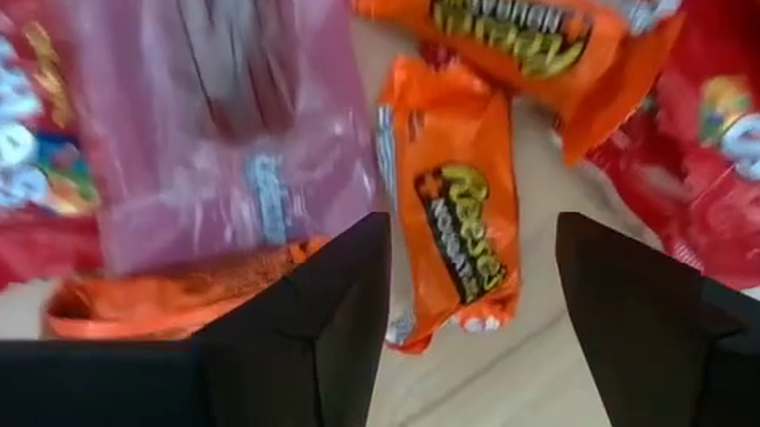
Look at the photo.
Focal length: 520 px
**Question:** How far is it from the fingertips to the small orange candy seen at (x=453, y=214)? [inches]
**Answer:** About 0.3 inches.

